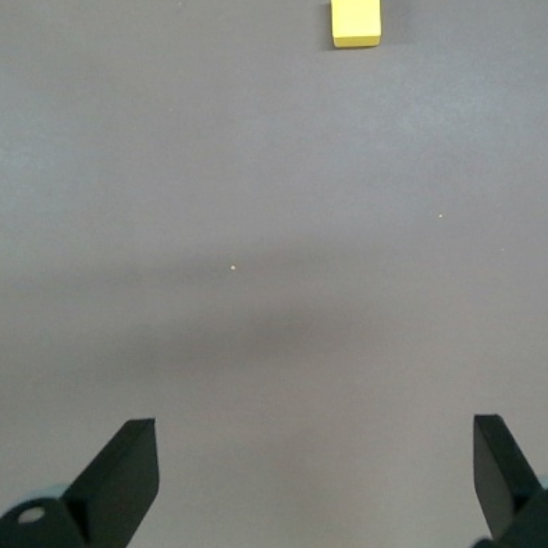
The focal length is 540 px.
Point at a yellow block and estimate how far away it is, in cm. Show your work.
Location: (355, 4)
Opposite edges: (333, 16), (380, 16)
Apparent size = 380 − 333 = 47 px
Actual size ≈ 4.8 cm
Depth = focal length × actual size ÷ apparent size = 540 × 4.8 ÷ 47 = 55.1 cm
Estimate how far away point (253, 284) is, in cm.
62.7
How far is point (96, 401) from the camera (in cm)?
64.7
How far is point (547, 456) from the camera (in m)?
0.649
